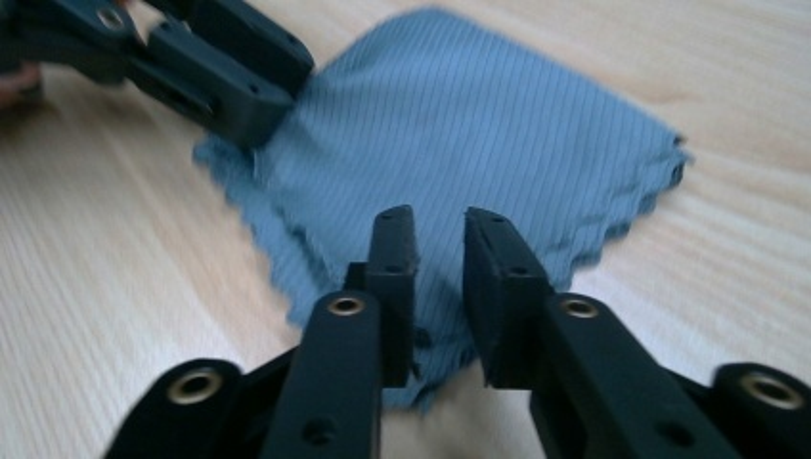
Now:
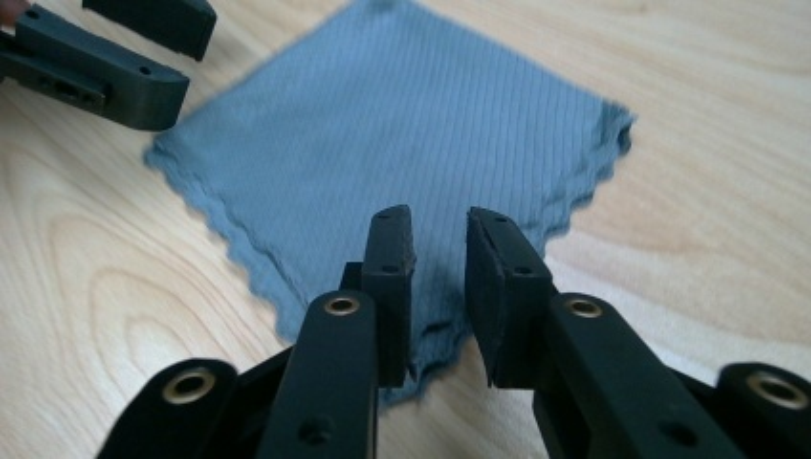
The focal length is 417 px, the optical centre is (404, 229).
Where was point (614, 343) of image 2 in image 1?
on the gripper
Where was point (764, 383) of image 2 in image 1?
on the gripper
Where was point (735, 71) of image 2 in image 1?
out of view
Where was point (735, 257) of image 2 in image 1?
out of view
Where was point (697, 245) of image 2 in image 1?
out of view
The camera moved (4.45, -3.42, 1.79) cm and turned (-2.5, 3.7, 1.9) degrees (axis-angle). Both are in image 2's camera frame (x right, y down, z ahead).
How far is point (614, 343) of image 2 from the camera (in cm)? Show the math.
In image 1: it moves with the camera, so can't triangulate
Estimated depth ≈ 5.9 cm
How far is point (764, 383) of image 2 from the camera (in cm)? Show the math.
In image 1: it moves with the camera, so can't triangulate
Estimated depth ≈ 5.6 cm
